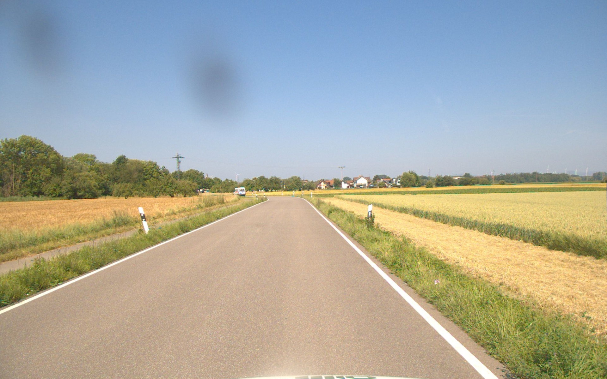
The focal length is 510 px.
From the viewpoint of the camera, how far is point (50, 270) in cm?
890

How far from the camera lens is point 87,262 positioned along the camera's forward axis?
418 inches

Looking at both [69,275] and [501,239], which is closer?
[69,275]

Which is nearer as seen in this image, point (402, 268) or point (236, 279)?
point (236, 279)

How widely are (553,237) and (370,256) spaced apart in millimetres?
7733

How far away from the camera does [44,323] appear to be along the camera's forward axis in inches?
244

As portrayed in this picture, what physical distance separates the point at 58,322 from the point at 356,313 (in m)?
3.61

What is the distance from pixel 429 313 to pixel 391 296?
106 cm

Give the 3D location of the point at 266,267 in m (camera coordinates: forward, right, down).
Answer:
(9.89, -0.82, 1.49)

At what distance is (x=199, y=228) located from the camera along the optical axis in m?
21.4

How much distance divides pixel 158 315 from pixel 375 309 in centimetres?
275

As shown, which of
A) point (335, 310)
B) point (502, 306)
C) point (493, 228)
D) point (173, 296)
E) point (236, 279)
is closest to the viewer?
point (502, 306)

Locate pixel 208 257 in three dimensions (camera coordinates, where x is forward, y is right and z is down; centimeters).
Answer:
(1163, -228, 155)

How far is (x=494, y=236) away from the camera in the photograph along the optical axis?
2055 centimetres

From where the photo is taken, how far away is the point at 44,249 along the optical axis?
1643 cm

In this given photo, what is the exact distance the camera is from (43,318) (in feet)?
21.5

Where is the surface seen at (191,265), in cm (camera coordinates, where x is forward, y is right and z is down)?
(1057, -242, 155)

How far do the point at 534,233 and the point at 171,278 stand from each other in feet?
45.0

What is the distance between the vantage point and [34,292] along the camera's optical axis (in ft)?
26.7

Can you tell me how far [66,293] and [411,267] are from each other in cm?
576

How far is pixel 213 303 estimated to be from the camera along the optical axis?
6784 millimetres

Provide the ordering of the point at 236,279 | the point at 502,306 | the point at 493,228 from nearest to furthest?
the point at 502,306, the point at 236,279, the point at 493,228

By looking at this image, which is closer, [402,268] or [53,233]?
[402,268]
